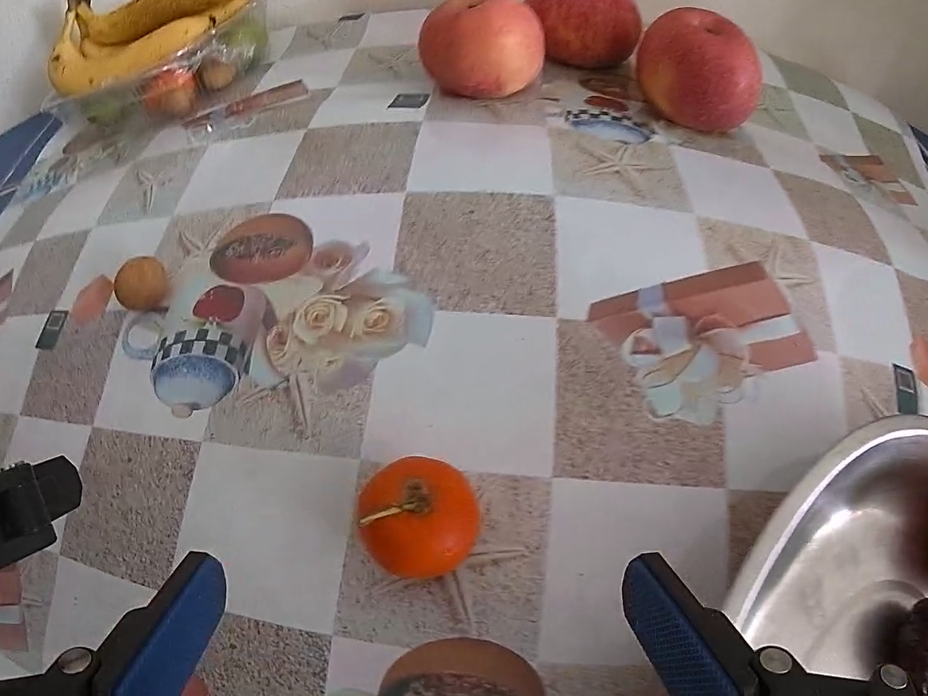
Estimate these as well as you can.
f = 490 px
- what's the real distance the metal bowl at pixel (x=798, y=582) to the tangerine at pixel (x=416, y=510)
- 0.145m.
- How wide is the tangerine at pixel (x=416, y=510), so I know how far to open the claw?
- 0.036m.
